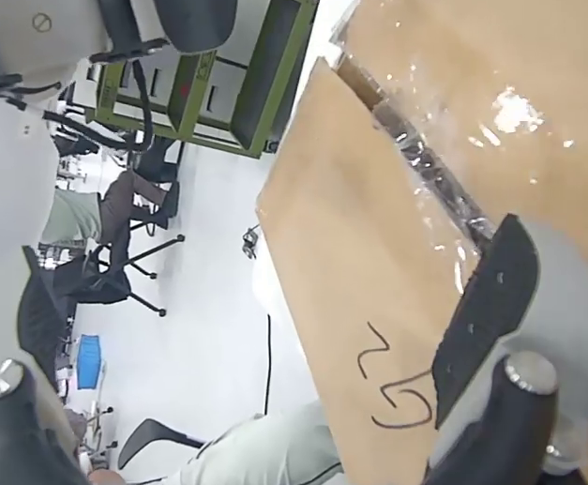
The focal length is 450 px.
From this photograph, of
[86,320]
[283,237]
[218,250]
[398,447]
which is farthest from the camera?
[86,320]

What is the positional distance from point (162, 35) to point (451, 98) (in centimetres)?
13.4

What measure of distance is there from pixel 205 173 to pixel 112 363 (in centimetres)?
214.8

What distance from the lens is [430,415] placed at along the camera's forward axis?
0.158 meters

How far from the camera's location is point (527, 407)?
7.2 cm

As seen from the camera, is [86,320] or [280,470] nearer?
[280,470]

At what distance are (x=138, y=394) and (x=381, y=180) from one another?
129.54 inches

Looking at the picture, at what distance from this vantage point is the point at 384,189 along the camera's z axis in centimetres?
19.8

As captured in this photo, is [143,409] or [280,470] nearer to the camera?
[280,470]

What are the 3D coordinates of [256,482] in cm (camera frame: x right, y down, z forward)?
(-6.7, 41.0, 77.1)

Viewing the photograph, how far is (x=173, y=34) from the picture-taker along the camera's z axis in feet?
0.655

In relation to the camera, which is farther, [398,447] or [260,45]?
[260,45]

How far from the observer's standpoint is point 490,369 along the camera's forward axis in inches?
3.10

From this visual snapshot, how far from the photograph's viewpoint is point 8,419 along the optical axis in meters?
0.068

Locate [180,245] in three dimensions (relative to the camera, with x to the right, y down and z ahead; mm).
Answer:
(-741, 7, 2829)

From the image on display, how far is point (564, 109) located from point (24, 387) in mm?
151

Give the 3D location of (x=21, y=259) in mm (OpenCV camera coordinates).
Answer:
(-65, 4, 101)

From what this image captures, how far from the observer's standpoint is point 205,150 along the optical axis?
2.614m

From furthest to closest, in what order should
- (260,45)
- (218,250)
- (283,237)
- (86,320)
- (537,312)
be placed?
(86,320), (218,250), (260,45), (283,237), (537,312)

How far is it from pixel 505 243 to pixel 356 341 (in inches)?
4.48

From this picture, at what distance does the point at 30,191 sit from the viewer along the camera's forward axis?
34.9 cm

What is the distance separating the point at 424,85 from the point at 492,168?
52 millimetres

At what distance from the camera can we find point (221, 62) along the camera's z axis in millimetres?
1775
